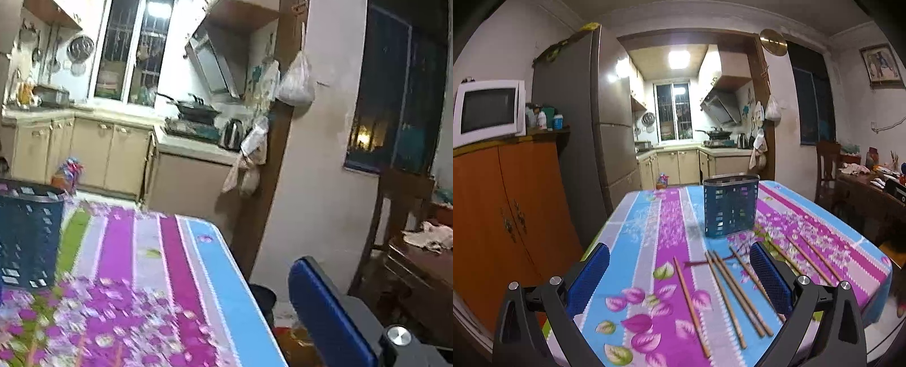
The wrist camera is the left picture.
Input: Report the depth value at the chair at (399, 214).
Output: 189.3 centimetres.
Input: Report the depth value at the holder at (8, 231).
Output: 37.0 centimetres.
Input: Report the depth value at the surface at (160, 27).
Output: 359.3 centimetres.
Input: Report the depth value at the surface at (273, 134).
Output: 173.0 centimetres.
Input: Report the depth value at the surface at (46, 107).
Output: 272.3 centimetres.
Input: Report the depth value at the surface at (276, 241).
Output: 178.8 centimetres.
